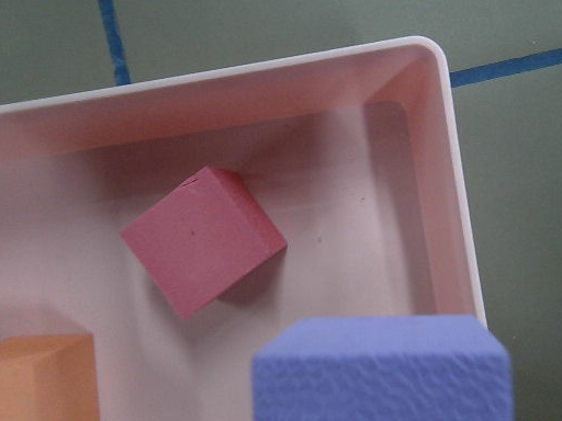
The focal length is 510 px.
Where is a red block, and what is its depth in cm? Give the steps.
Location: (208, 234)
Edges: (171, 193), (235, 282)
Size in the image = √((235 − 171)² + (282 − 193)²) = 110 px
True size ≈ 6.1 cm
Distance from the camera = focal length × true size ÷ size in the image = 510 × 6.1 ÷ 110 = 28.3 cm
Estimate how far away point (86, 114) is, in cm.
27.3
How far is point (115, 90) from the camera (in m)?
0.248
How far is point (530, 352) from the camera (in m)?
0.334
